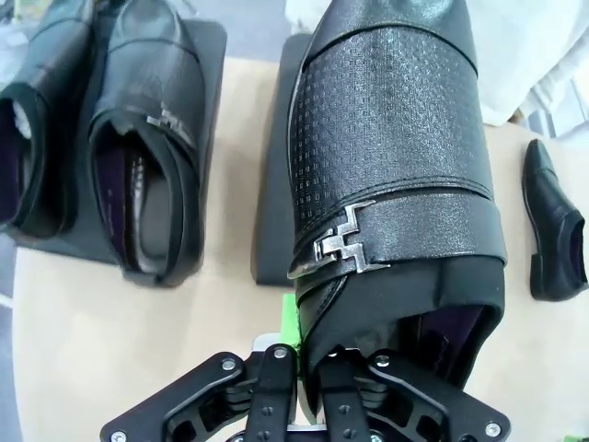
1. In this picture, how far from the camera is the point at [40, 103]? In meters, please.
0.194 meters.
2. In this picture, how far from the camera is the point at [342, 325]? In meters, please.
0.094 meters.
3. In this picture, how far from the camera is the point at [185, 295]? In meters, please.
0.355 meters.
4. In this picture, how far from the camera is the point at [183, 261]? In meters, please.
0.233 meters.
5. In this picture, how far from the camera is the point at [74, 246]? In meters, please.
0.283 meters.
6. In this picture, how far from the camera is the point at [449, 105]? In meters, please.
0.099 meters.
